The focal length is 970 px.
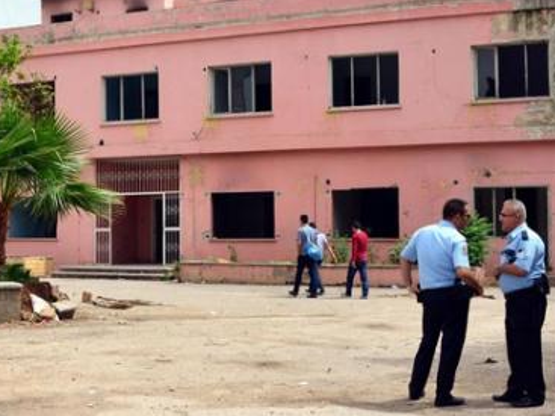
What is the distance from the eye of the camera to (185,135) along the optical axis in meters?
27.5

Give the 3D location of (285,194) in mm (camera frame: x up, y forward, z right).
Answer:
(370, 26570, 188)

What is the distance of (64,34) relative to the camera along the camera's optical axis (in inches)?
1143

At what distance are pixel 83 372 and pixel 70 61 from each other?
20.6 meters

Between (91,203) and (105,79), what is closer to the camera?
(91,203)

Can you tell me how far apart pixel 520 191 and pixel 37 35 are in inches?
593

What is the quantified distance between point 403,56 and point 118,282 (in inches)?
370

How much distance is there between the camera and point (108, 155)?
28.4 meters

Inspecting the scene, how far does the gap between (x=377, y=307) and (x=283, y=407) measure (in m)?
9.78

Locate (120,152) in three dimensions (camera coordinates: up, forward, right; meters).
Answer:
(1.65, 28.26, -4.63)

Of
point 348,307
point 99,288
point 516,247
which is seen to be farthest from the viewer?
point 99,288

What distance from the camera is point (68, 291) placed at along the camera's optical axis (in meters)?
21.6

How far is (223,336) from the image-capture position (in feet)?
43.1

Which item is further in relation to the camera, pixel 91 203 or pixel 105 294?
pixel 105 294

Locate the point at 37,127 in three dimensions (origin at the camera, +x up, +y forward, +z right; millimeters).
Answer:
(1217, 14449, -3642)

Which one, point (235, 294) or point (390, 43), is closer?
point (235, 294)

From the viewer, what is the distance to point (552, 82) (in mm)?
24332

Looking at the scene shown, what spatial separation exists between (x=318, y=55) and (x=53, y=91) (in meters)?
8.43

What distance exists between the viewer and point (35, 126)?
1447 centimetres

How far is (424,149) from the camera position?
83.8ft

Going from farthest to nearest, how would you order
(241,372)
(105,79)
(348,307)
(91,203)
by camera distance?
(105,79) > (348,307) > (91,203) > (241,372)

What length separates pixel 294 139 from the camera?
26400 mm

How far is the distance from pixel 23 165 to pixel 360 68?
1383 centimetres
